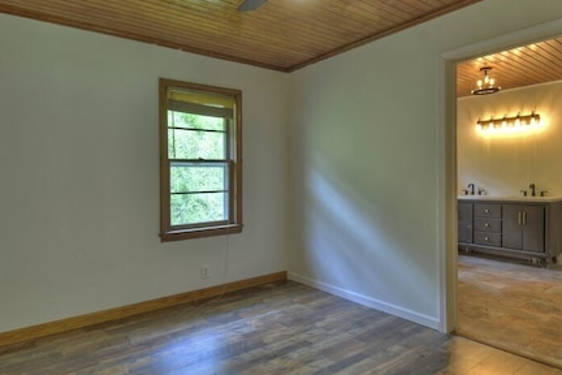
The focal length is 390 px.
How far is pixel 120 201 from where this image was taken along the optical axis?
360cm

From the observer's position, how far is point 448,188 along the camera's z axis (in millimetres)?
2993

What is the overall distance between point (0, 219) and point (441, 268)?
11.1 ft

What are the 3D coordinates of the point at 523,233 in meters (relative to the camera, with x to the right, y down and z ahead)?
(3.34, 0.64, 5.17)

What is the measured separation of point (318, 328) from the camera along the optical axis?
318 cm

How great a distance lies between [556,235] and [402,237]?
3.16 metres

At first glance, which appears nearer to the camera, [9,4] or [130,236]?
[9,4]

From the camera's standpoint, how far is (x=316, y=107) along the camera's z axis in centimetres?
429

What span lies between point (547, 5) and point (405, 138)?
130cm

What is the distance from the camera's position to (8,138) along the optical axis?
3098 millimetres

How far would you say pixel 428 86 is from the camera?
3.11m

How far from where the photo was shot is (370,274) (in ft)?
12.0

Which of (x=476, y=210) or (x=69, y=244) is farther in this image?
(x=476, y=210)

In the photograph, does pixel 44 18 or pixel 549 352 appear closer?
pixel 549 352

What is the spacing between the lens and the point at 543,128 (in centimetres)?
547

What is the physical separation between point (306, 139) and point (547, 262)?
3.73 metres

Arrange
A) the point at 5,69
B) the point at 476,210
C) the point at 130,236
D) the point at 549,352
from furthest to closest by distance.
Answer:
the point at 476,210
the point at 130,236
the point at 5,69
the point at 549,352

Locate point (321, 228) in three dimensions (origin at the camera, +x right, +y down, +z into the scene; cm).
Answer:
(46, 45, 424)

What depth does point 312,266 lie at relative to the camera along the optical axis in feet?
14.4

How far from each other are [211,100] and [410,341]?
2.95m

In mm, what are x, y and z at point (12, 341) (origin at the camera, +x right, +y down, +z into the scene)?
(-2045, 1186, 3078)

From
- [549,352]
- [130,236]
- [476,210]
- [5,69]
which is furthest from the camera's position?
[476,210]

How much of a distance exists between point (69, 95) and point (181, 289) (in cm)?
200
